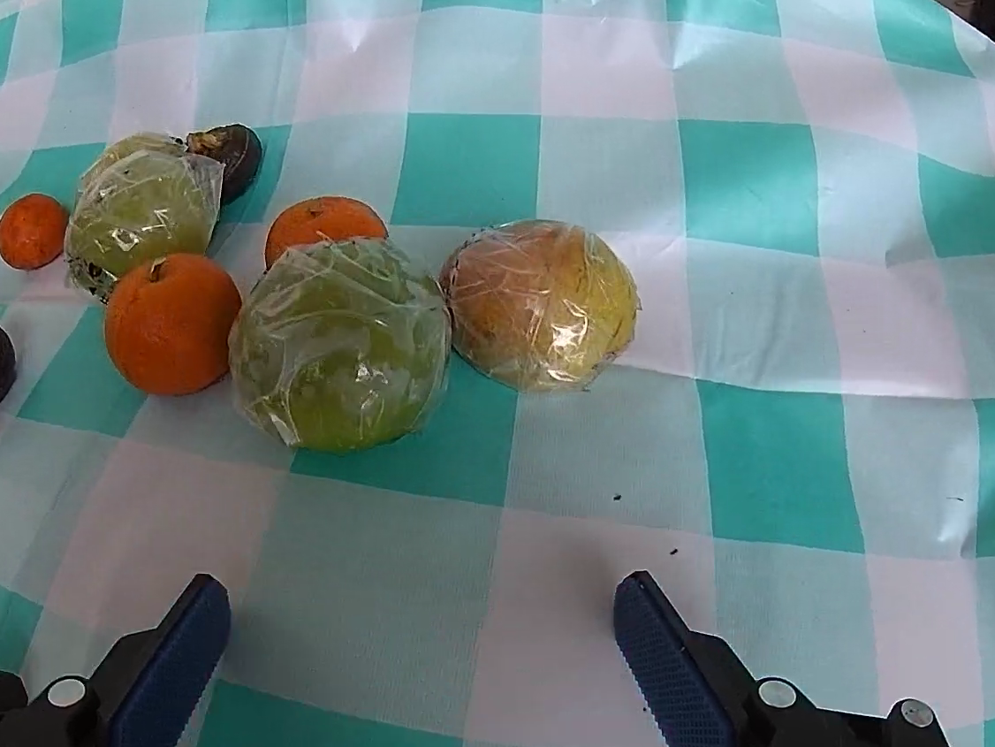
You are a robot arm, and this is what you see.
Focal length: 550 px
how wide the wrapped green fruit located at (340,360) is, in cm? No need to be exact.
Around 6 cm

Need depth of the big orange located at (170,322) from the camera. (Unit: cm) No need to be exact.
Around 14 cm

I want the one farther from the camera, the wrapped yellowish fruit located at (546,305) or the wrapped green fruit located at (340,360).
The wrapped yellowish fruit

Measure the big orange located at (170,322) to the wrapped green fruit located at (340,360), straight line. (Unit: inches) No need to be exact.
Around 2 in

